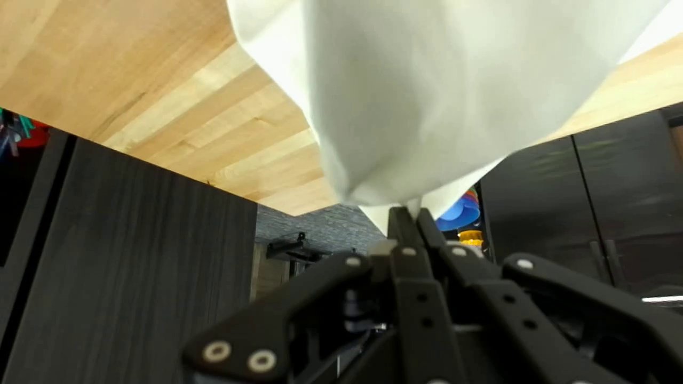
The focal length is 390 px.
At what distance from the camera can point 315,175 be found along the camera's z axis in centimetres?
54.2

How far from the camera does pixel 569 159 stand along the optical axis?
7.030ft

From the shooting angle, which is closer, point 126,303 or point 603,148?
point 126,303

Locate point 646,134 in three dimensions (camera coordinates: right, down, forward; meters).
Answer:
(1.556, -0.293, 1.997)

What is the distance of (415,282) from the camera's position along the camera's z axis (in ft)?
0.334

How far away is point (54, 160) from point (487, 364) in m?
0.787

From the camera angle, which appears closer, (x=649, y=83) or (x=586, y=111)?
(x=649, y=83)

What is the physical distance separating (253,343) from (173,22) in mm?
294

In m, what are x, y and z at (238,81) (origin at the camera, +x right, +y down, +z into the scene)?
(-0.096, -0.103, 0.364)

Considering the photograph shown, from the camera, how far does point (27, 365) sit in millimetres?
557

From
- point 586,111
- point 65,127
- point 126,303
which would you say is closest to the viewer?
point 586,111

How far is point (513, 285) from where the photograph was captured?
0.335 ft

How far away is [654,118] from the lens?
2015mm

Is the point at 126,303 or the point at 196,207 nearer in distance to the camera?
the point at 126,303

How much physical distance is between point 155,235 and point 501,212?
194.4cm

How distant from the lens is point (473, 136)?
0.162 meters

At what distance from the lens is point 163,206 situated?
2.525ft

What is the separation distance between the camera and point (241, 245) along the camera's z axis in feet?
2.826

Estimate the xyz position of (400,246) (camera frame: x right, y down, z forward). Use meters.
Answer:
(0.020, 0.018, 0.130)

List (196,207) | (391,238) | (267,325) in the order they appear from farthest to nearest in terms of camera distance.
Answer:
1. (196,207)
2. (391,238)
3. (267,325)

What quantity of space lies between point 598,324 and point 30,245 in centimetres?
75.4

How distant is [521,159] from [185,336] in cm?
211.8

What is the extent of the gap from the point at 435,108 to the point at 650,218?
2.188m
